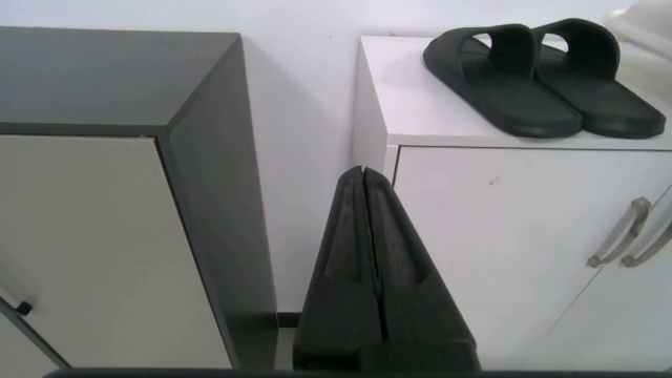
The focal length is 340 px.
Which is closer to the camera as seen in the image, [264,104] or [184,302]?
[184,302]

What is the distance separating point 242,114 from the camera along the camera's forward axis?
0.49 metres

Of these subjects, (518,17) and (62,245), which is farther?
(518,17)

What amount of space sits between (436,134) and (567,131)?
9.7 centimetres

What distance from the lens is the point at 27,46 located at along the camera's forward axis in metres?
0.39

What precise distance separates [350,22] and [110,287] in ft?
1.40

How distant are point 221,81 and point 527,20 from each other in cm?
41.3

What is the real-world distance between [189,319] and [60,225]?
162 millimetres

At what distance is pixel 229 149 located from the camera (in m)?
0.43

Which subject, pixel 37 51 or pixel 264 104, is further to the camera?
pixel 264 104

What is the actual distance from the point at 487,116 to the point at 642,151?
0.12 meters

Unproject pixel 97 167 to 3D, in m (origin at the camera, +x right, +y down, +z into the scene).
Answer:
(-0.186, -0.021, 0.269)

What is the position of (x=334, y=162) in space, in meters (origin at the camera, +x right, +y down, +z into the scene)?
(0.000, -0.054, 0.587)

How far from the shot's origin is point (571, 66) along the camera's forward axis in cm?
34.2

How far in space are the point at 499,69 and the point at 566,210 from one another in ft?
0.48

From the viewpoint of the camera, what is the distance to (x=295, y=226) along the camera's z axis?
672mm

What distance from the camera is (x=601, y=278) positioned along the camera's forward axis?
362 mm

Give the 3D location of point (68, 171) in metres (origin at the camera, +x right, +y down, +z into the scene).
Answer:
(-0.210, -0.018, 0.271)

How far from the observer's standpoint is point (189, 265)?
33.4 centimetres

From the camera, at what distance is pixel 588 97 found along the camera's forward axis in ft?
0.94

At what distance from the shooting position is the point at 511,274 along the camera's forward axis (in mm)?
351
